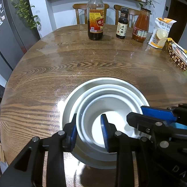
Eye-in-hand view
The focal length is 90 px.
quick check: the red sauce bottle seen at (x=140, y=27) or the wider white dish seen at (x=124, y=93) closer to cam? The wider white dish is nearer.
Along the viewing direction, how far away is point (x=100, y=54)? Roughly 10.7 inches from the viewpoint.
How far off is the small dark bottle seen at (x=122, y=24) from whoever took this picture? The small dark bottle seen at (x=122, y=24) sits about 10.7 inches away.
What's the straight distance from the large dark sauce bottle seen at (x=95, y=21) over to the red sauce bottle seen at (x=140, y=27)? Straight line: 8.1 inches.
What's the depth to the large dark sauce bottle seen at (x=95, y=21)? 9.4 inches.
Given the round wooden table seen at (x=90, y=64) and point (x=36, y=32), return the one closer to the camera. Looks like the round wooden table seen at (x=90, y=64).
